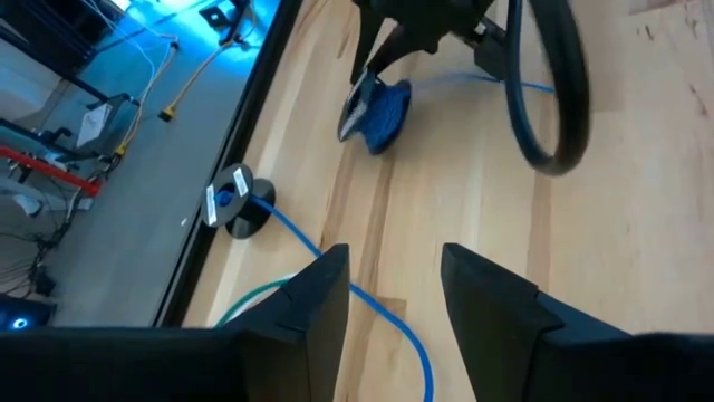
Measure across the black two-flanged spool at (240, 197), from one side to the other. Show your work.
Physical size: about 5.1 cm
Edge pixels: (223, 224), (254, 178)
Apparent size = sqrt((254 - 223)^2 + (224 - 178)^2) = 55 px
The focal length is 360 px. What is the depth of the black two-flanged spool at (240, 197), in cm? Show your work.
Distance from the camera = focal length * physical size / apparent size = 360 * 5.1 / 55 = 33.4 cm
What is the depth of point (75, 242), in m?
2.452
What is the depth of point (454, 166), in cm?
27.9
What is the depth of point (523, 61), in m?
0.289
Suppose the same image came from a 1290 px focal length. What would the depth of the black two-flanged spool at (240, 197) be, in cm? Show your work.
Distance from the camera = focal length * physical size / apparent size = 1290 * 5.1 / 55 = 119.6 cm
